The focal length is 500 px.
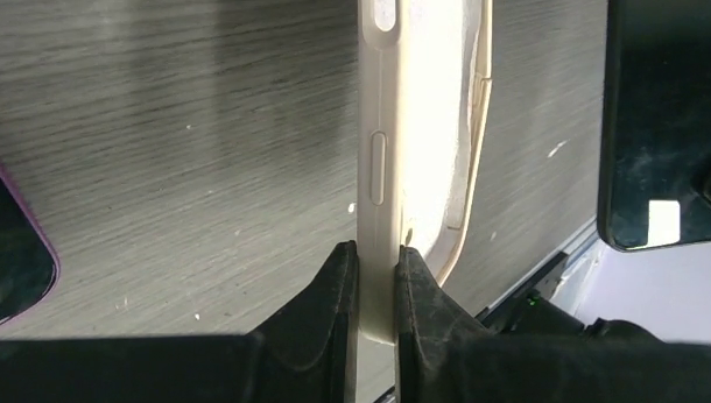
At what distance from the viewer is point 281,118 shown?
0.584ft

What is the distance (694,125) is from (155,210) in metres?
0.190

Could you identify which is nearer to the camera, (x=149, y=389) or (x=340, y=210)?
(x=149, y=389)

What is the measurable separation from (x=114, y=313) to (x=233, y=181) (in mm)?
57

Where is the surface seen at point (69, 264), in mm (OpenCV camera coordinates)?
(-81, 18, 148)

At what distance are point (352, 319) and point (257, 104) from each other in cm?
8.9

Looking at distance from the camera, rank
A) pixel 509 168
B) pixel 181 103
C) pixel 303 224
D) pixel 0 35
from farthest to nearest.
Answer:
1. pixel 509 168
2. pixel 303 224
3. pixel 181 103
4. pixel 0 35

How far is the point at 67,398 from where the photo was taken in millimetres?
33

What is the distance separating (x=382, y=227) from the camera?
0.396 ft

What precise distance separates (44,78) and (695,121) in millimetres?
205

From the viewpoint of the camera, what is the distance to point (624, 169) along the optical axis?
0.600 feet

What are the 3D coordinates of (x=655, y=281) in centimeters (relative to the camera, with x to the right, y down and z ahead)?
(44.1, 11.7, 71.5)

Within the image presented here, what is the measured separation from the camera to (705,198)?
0.184 metres

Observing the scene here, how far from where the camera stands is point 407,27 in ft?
0.347

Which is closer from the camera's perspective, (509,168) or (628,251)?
(628,251)

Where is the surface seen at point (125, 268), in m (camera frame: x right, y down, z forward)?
(-0.072, 0.021, 0.161)

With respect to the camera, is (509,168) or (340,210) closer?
(340,210)

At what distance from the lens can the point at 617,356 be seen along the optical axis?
3.3 centimetres

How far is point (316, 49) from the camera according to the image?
0.571 ft

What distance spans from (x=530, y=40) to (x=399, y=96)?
0.205 metres

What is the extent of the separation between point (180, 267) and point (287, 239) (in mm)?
47

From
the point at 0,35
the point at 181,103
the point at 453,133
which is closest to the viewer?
the point at 0,35

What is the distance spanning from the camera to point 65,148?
0.132 metres
